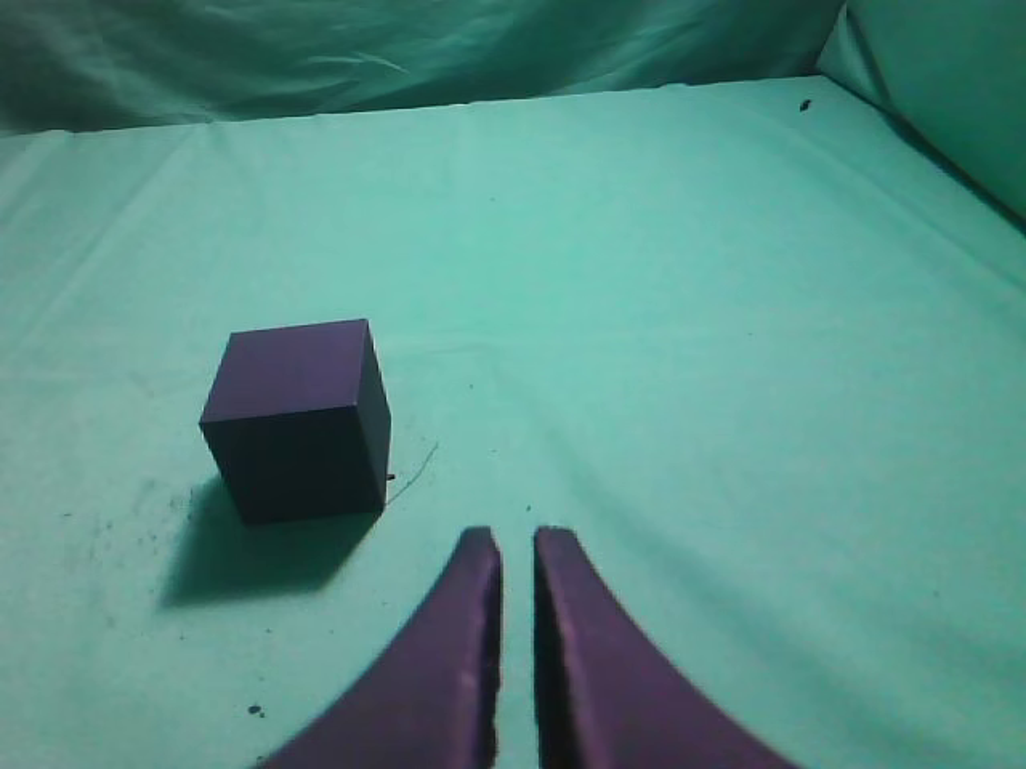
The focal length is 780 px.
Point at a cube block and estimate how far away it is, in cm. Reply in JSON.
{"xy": [300, 417], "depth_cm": 26.4}
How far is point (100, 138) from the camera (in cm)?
67.1
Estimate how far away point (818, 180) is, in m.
0.496
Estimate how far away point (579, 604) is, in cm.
9.1
